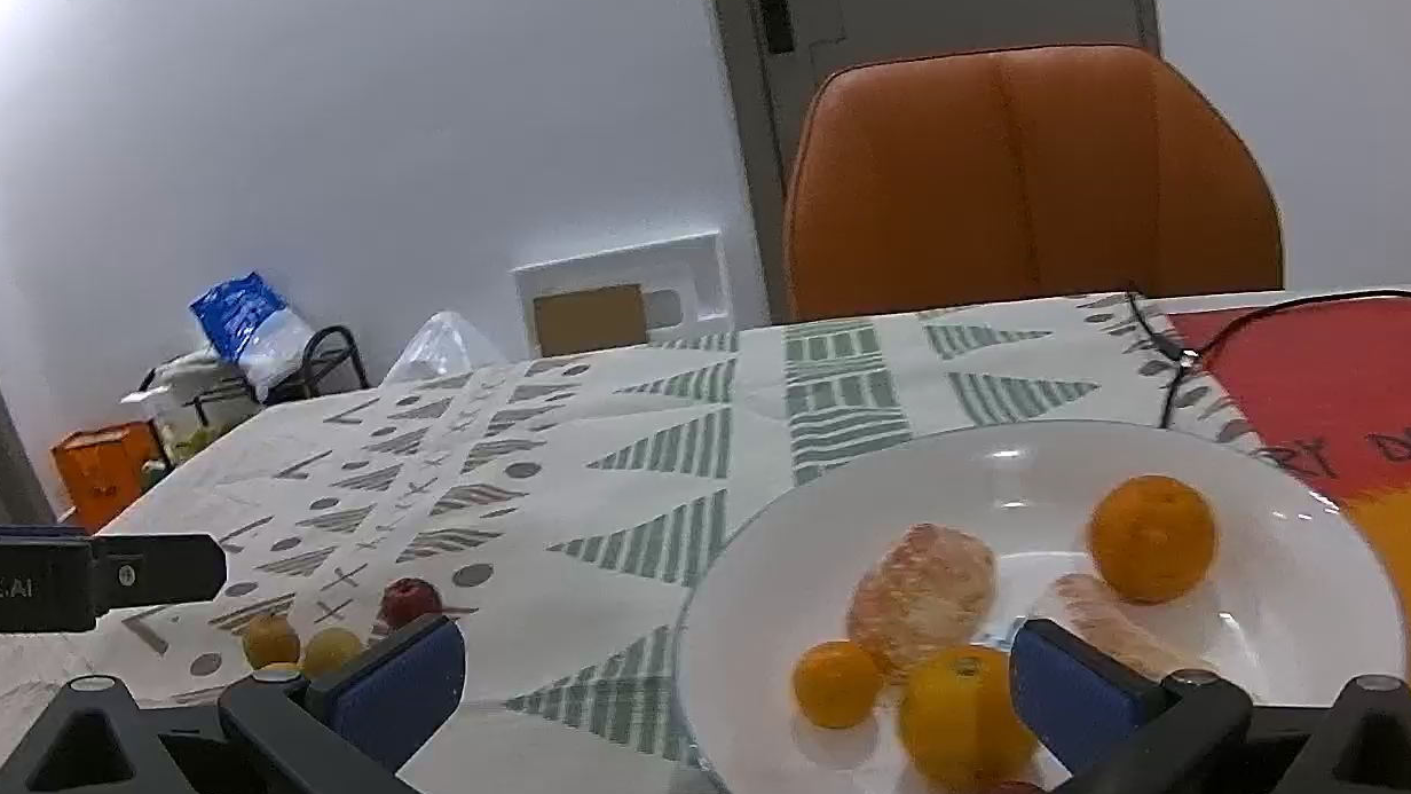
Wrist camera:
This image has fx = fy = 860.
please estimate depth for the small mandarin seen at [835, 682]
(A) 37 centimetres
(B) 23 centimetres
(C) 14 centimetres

B

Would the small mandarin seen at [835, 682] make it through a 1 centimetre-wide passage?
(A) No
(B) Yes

A

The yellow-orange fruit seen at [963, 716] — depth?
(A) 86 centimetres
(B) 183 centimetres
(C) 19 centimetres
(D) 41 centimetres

C

